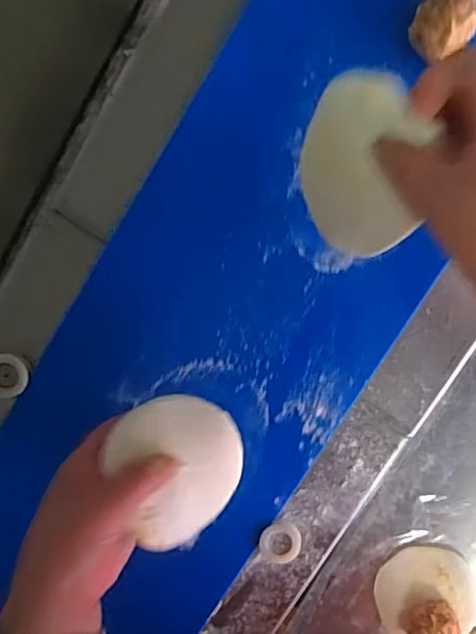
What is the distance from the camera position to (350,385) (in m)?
0.41

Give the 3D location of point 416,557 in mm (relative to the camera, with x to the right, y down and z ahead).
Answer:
(143, 193, 443)

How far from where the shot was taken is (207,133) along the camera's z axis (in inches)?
16.69

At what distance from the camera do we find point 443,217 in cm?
29.4

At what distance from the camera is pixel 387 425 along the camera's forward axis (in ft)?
1.37

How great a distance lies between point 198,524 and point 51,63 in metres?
0.90

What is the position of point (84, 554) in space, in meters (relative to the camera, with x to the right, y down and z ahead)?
(-0.085, 0.132, 0.327)

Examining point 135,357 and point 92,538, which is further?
point 135,357

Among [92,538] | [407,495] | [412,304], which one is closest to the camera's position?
[92,538]

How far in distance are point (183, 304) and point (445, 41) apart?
0.23m

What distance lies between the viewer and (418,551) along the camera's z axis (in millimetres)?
444

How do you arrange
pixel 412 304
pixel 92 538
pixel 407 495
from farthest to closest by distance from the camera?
pixel 407 495 → pixel 412 304 → pixel 92 538

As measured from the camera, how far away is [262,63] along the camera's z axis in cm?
41.5

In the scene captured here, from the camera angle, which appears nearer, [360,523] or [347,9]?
[347,9]

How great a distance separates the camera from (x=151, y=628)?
408 mm

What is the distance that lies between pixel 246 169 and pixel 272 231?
4.4 cm

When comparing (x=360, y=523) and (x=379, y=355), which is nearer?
(x=379, y=355)

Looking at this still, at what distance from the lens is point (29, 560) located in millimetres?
331

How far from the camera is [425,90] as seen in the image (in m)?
0.29

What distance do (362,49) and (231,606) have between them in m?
0.40

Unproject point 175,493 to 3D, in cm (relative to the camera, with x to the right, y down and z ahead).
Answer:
(-3.8, 10.9, 36.2)

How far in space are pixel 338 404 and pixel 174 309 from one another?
132mm
